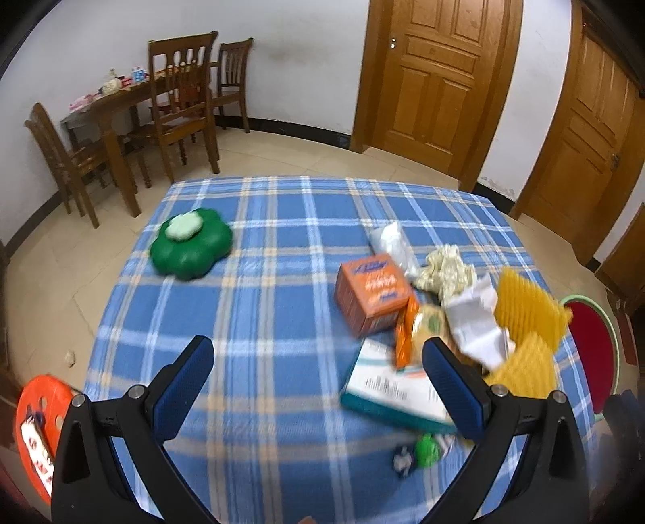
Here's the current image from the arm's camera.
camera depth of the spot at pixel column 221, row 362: 0.174 m.
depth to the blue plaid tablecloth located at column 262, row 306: 0.211 m.
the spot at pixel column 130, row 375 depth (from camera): 0.151 m.
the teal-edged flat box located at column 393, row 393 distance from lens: 0.142 m.
